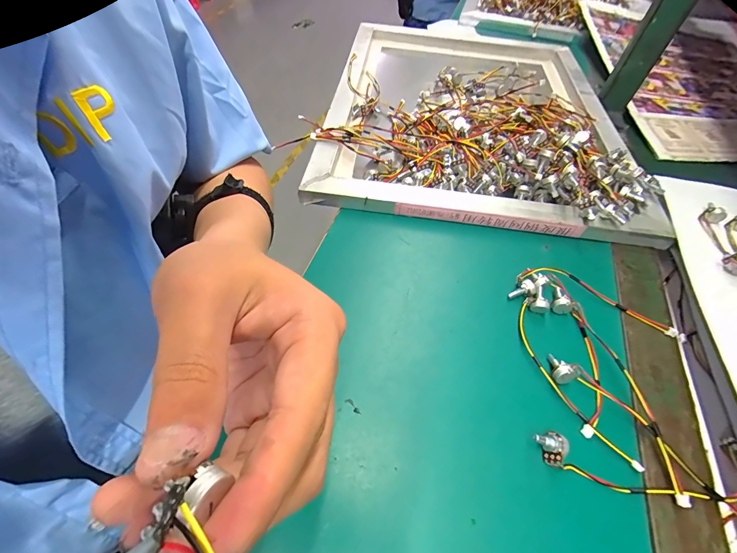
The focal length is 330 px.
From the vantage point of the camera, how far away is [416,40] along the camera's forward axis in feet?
2.16

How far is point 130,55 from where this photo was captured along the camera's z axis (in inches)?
6.96

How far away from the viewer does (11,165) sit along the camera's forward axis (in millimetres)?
138

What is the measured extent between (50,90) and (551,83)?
751mm

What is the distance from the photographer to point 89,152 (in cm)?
16.6

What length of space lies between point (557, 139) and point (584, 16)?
1.922 ft

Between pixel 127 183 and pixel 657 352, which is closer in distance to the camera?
pixel 127 183

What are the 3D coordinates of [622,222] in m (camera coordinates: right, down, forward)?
(0.274, -0.058, 0.360)

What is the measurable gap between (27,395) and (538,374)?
0.36m

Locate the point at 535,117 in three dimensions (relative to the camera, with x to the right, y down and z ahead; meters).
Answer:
(0.227, -0.215, 0.454)

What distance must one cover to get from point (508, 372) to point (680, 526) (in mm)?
137

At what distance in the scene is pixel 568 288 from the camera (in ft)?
1.10

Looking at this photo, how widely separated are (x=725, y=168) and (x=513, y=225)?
437mm

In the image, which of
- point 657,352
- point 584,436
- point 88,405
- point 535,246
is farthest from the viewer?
point 535,246

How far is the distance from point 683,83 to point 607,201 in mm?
524

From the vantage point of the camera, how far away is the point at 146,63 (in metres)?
0.18

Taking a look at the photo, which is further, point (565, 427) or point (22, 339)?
point (565, 427)

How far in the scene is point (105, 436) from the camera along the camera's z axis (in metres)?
0.23

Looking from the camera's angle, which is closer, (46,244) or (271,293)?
(271,293)

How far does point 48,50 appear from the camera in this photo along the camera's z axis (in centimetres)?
14.0

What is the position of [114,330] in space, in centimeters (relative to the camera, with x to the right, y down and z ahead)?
(-16.4, 3.5, 21.7)

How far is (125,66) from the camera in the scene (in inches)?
6.98

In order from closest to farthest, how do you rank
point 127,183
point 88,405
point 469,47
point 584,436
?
point 127,183 → point 88,405 → point 584,436 → point 469,47
